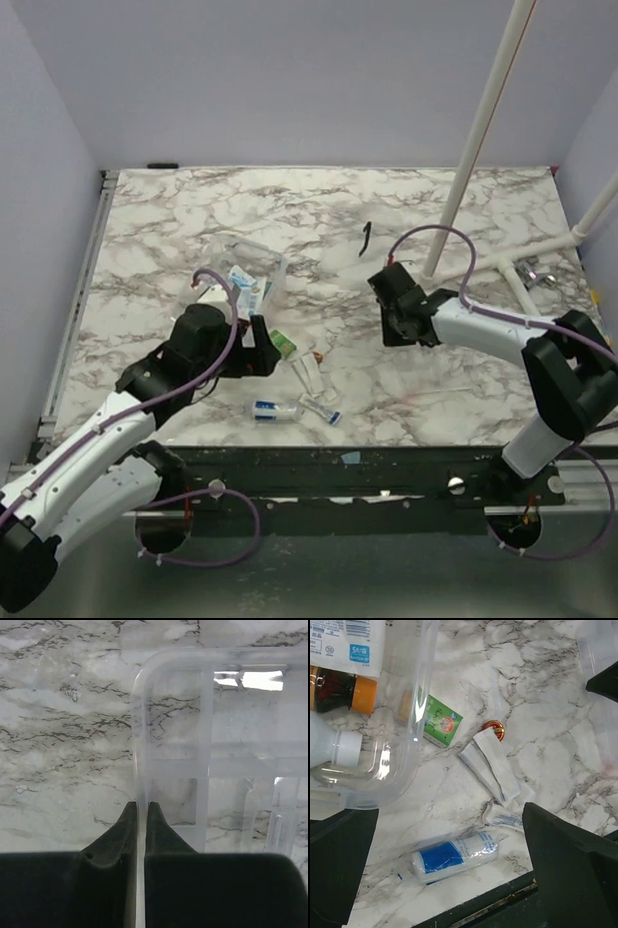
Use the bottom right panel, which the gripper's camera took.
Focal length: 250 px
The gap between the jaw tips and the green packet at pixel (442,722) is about 4.5in.
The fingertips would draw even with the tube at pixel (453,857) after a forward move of 0.5in.
